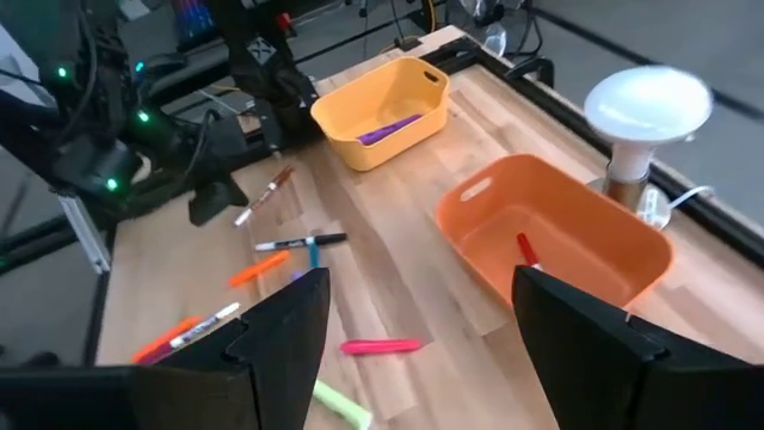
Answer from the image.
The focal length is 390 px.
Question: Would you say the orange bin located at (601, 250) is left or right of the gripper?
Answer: right

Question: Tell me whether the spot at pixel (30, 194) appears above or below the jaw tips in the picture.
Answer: above

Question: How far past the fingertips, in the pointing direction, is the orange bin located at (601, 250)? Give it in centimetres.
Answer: 27.9 centimetres

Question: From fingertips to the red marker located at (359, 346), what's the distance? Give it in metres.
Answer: 0.333 metres

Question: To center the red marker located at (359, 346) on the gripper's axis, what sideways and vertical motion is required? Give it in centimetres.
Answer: left by 4.3 centimetres, then down by 22.3 centimetres

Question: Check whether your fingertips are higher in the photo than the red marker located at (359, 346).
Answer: yes

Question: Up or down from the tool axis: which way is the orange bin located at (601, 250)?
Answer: down

